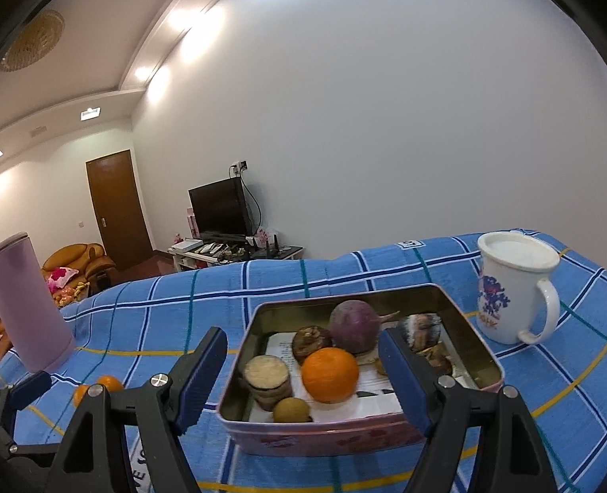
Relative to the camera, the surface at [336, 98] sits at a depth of 115cm.
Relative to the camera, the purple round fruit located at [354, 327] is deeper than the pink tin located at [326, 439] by 9cm.
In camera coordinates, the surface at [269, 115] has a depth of 146cm.
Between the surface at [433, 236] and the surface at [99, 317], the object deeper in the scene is the surface at [433, 236].
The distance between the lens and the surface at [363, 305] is 22cm.
